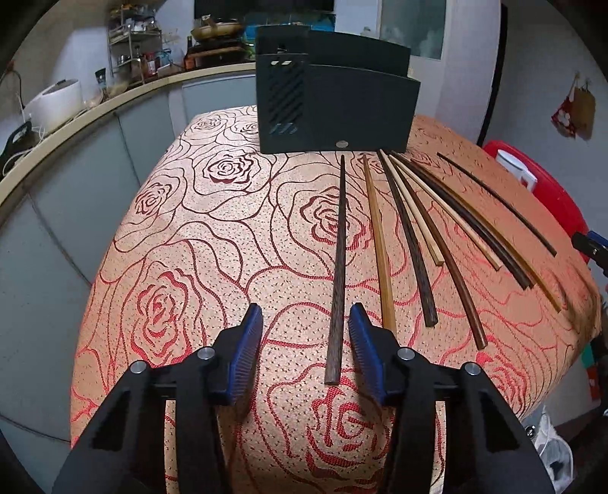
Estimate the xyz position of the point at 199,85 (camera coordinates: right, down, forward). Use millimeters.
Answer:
(-484, -777, 805)

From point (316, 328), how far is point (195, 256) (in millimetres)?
99

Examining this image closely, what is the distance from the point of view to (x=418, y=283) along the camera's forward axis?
0.147m

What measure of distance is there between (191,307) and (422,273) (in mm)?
155

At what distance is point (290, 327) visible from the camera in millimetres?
125

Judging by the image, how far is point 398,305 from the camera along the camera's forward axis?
0.446 ft

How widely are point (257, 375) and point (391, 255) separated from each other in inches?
4.80

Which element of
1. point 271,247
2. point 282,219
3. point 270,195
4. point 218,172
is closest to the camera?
point 271,247

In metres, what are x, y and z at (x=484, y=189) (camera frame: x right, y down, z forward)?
(0.263, -0.091, 0.257)

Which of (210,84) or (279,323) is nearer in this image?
(279,323)

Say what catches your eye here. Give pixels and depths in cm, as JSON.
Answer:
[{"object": "dark utensil holder", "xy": [334, 106], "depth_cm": 23.7}, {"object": "rose-patterned tablecloth", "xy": [213, 236], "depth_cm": 17.2}, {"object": "light wooden chopstick", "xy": [380, 250], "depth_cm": 16.3}]

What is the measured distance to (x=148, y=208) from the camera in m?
0.196

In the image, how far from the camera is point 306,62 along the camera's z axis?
190mm

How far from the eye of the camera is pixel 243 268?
0.152m

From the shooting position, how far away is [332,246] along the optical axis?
16.8 cm

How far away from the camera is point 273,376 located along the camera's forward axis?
0.349ft

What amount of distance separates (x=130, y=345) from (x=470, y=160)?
1.719ft

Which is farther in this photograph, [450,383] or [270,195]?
[270,195]
